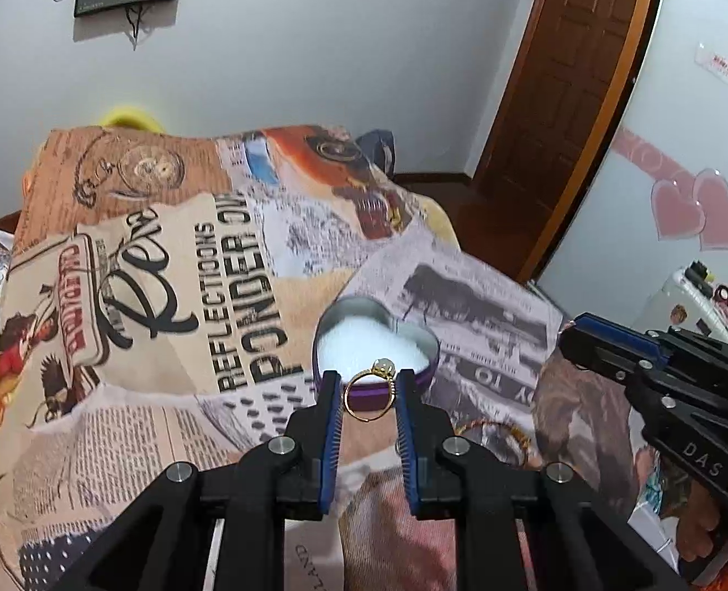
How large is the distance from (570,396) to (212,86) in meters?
1.46

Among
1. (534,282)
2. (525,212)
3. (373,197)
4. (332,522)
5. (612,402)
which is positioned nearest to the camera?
(332,522)

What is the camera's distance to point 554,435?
23.5cm

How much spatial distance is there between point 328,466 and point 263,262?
29.6 centimetres

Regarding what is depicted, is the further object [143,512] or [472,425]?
[472,425]

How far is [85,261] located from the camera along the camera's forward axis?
0.32m

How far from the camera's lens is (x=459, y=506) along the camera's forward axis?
2.51 inches

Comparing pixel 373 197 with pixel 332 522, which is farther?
pixel 373 197

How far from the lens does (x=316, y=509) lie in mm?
65

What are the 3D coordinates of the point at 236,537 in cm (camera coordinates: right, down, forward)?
(-2.4, 4.6, 4.9)

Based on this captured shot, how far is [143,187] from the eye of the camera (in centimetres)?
45.0

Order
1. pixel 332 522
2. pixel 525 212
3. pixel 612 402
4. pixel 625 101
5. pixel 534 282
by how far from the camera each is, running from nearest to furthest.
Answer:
pixel 332 522
pixel 612 402
pixel 625 101
pixel 534 282
pixel 525 212

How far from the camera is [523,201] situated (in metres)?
1.86

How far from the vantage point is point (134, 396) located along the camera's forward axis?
0.618ft

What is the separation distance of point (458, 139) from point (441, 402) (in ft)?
6.92

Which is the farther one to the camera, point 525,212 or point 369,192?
point 525,212

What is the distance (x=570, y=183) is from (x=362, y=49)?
1.07 m

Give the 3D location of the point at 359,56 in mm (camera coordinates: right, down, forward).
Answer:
(-27, -1091, 1270)

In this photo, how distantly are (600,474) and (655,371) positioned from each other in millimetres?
179

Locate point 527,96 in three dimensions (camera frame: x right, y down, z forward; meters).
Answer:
(0.970, -1.195, 1.611)

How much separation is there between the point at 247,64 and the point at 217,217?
3.698 ft

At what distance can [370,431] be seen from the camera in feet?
0.76

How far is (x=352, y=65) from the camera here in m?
1.30
